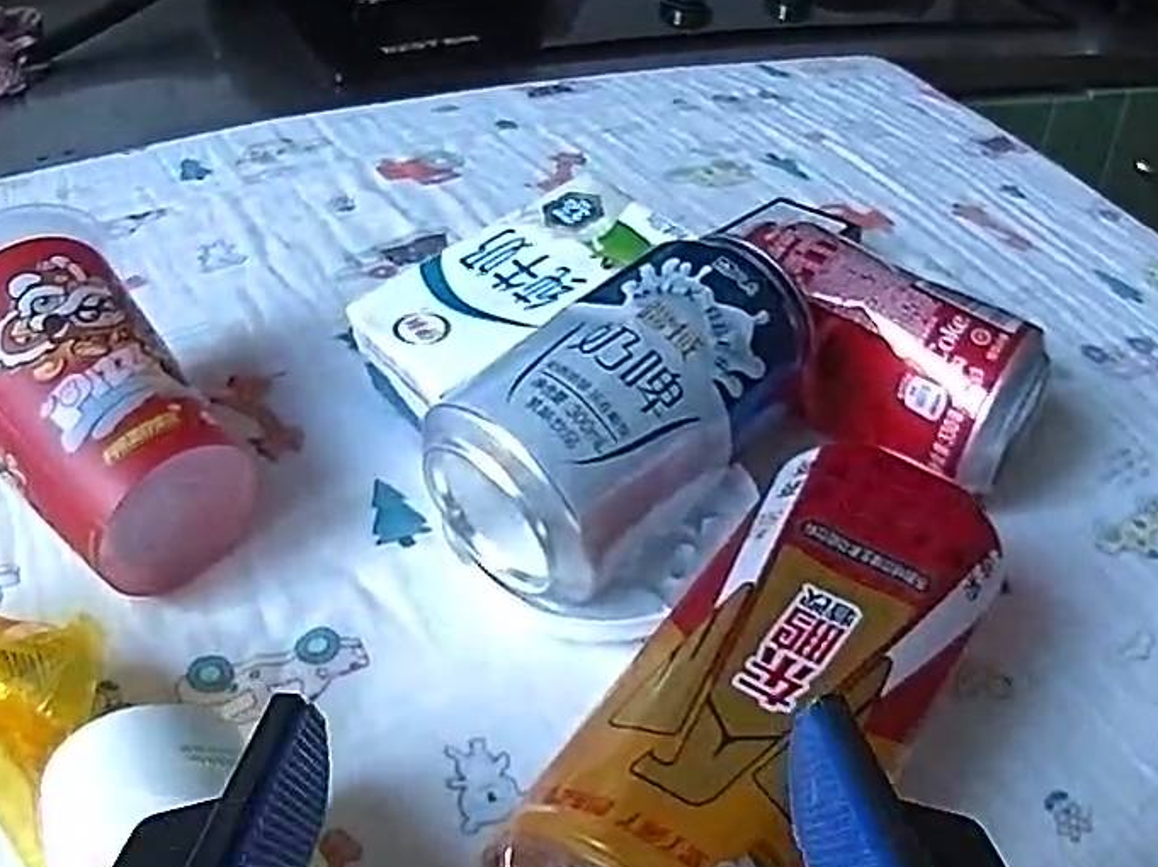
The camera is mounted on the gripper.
In reality, the blue-white can seen at <621, 410> is 6.0 centimeters wide.
Measured point to point, the red can seen at <26, 349> and the blue-white can seen at <621, 410> are 17.4 centimeters apart.
The estimated depth of the blue-white can seen at <621, 410> from the camera is 26.4 centimeters.
Tip to tip, the blue-white can seen at <621, 410> measures about 12.2 centimeters.
